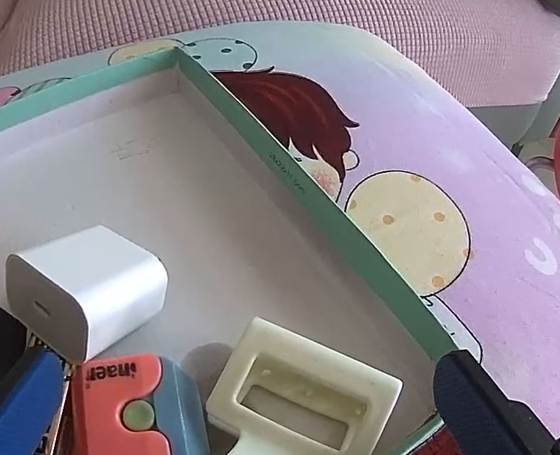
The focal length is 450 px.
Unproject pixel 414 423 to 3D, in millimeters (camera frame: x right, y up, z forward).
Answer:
(49, -69, 144)

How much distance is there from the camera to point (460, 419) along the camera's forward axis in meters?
0.091

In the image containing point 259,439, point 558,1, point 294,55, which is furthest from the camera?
point 558,1

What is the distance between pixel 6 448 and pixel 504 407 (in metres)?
0.103

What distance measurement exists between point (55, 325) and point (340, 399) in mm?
90

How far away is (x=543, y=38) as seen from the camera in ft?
1.794

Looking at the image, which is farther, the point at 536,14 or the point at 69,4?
the point at 536,14

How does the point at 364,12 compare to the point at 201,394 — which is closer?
the point at 201,394

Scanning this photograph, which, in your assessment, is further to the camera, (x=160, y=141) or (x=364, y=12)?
(x=364, y=12)

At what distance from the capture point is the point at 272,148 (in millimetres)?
193

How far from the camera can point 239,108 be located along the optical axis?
0.208 m

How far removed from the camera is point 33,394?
3.41 inches

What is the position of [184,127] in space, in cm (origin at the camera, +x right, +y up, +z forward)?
(-5.1, 5.4, 23.5)

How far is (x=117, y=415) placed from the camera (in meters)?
0.121

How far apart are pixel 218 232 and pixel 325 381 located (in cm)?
9.0

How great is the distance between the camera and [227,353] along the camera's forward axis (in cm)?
15.8

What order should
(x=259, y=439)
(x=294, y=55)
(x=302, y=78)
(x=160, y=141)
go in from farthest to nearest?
(x=294, y=55), (x=302, y=78), (x=160, y=141), (x=259, y=439)

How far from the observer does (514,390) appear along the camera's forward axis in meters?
0.148

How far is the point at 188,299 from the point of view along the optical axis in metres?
0.171

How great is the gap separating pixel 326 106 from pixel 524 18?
1.587 ft

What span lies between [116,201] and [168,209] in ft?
0.086

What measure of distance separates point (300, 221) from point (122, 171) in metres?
0.093

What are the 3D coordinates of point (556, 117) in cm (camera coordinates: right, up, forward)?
(55.8, 21.5, 75.6)
